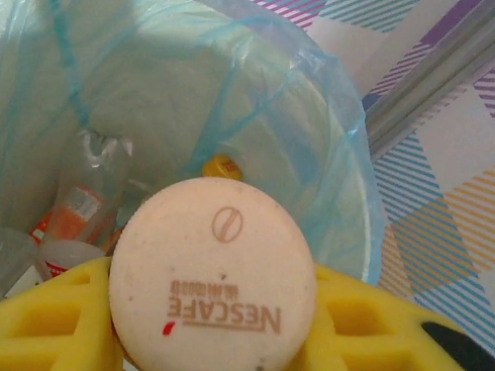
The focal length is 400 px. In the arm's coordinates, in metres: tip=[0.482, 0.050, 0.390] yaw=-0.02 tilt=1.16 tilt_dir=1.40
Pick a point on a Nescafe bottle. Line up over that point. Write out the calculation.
Nescafe bottle: pixel (213, 277)
Where the gripper would land: (196, 281)
Gap right in the picture ≈ -0.008 m (as if seen from straight overhead; perspective puts the point's pixel right of the landing spot)
Gap up in the picture ≈ -0.010 m
Picture right, in the arm's axes = (cos(yaw), sin(yaw)) = (cos(-0.02), sin(-0.02)) = (1.000, -0.020)
Picture up, in the arm's axes = (-sin(yaw), cos(yaw)) = (0.020, 1.000)
Move = gap right × picture right + gap up × picture up = -0.008 × (1.000, -0.020) + (-0.010) × (0.020, 1.000) = (-0.008, -0.010) m
Target = tip + move = (0.482, 0.050) + (-0.008, -0.010) = (0.474, 0.040) m
Length of the move = √((-0.008)² + (-0.010)²) = 0.013 m
Already lined up (within 0.02 m)? 0.013 < 0.02, so yes
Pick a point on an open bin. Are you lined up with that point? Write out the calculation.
Open bin: pixel (344, 141)
Where the gripper would land: (196, 281)
Gap right in the picture ≈ 0.116 m
Gap up in the picture ≈ 0.112 m
Picture right, in the arm's axes = (cos(yaw), sin(yaw)) = (cos(-0.02), sin(-0.02)) = (1.000, -0.020)
Picture up, in the arm's axes = (-sin(yaw), cos(yaw)) = (0.020, 1.000)
Move = gap right × picture right + gap up × picture up = 0.116 × (1.000, -0.020) + 0.112 × (0.020, 1.000) = (0.118, 0.110) m
Target = tip + move = (0.482, 0.050) + (0.118, 0.110) = (0.600, 0.160) m
Length of the move = √(0.118² + 0.110²) = 0.161 m
Lined up (within 0.02 m)? 0.161 ≥ 0.02, so no
